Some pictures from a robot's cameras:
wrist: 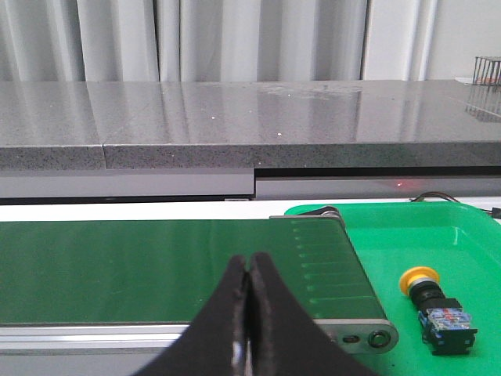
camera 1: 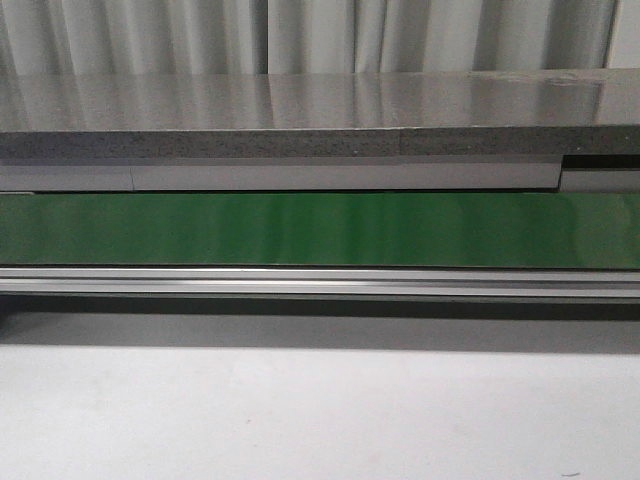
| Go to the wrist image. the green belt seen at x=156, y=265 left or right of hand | Left |
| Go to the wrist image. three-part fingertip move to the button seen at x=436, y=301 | 163 mm right / 153 mm down / 189 mm forward |
